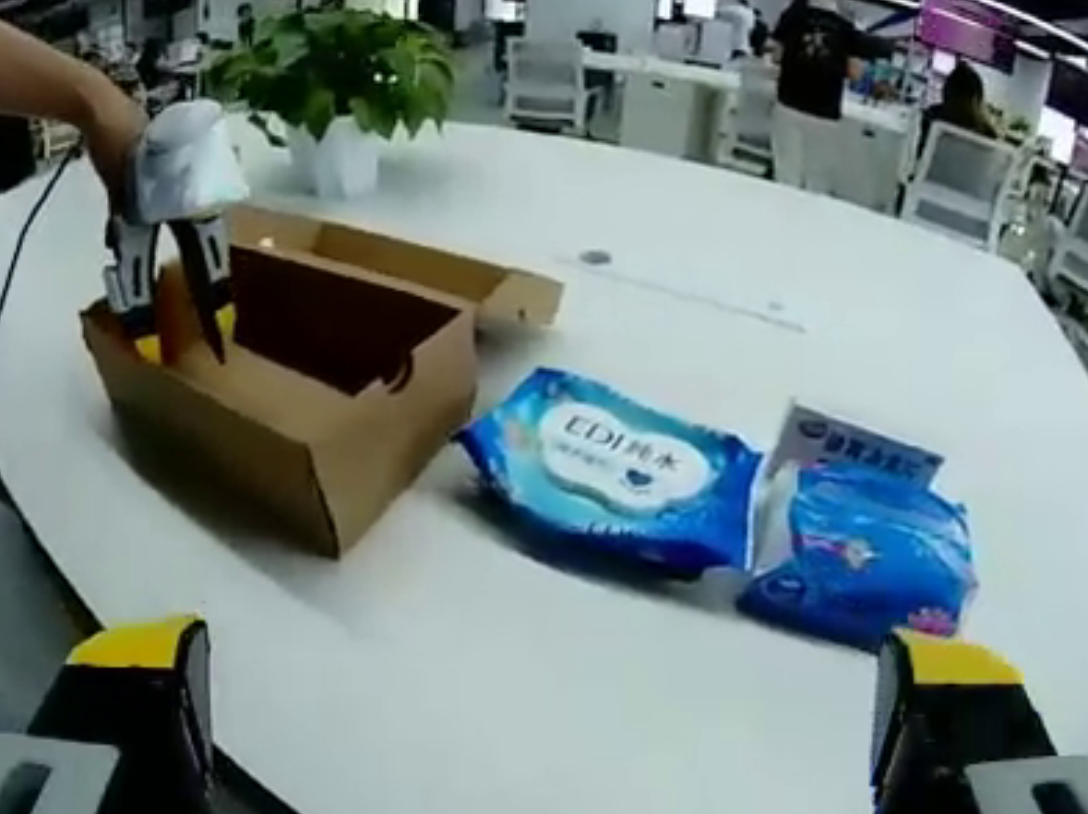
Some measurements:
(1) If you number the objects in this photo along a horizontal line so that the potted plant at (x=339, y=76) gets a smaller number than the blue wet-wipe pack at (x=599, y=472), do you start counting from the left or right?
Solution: left
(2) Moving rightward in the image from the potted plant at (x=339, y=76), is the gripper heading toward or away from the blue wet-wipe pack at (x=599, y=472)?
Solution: toward
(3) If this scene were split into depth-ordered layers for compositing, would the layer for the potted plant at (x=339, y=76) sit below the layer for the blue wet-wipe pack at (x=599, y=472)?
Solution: yes
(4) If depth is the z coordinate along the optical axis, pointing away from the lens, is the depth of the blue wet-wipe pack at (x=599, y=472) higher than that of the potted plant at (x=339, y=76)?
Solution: no
